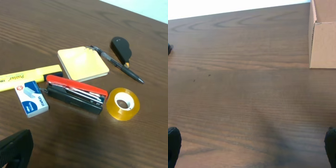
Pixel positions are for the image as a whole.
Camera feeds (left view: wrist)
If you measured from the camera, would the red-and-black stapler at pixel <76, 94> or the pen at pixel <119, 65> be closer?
the red-and-black stapler
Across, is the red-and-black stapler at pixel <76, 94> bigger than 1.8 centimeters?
yes
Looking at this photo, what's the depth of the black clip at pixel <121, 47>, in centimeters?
36 centimeters
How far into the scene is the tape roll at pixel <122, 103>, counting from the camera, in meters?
0.27 meters
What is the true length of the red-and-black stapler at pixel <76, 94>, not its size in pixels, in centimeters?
9 centimeters
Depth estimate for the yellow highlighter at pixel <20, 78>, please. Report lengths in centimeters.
24 centimeters
